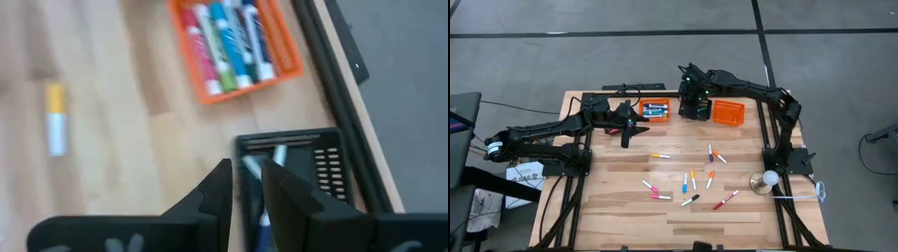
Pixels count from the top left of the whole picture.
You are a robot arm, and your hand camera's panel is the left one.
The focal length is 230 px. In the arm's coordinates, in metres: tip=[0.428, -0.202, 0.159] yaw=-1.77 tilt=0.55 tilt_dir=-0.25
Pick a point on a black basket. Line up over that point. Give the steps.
Black basket: pixel (324, 175)
Spot straight below the gripper: (228, 168)
Gap right in the image ≈ 0.107 m
Gap up in the image ≈ -0.009 m
Image right, in the arm's axes = (cos(yaw), sin(yaw)) = (cos(-1.77), sin(-1.77)) = (-0.198, -0.980)
Image up, in the arm's axes = (-sin(yaw), cos(yaw)) = (0.980, -0.198)
Move = gap right * image right + gap up * image up = 0.107 * (-0.198, -0.980) + (-0.009) * (0.980, -0.198) = (-0.030, -0.103) m
New position = tip + move = (0.428, -0.202) + (-0.030, -0.103) = (0.398, -0.305) m
Distance to move = sqrt((-0.030)^2 + (-0.103)^2) = 0.107 m
Lined up already (within 0.02 m)? 0.107 >= 0.02, so no
